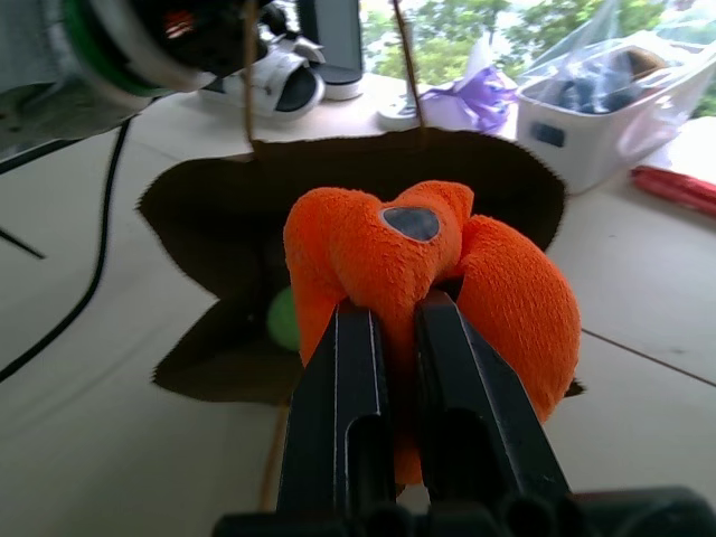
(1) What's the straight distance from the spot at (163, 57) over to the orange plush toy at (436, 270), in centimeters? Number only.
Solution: 15.2
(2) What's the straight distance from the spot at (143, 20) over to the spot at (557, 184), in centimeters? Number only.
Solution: 17.7
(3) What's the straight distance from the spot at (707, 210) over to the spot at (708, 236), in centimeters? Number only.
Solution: 3.1
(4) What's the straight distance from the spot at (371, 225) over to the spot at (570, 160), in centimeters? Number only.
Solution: 39.7
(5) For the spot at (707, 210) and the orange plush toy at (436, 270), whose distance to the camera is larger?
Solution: spot at (707, 210)
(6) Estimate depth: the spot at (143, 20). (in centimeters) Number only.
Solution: 17.0
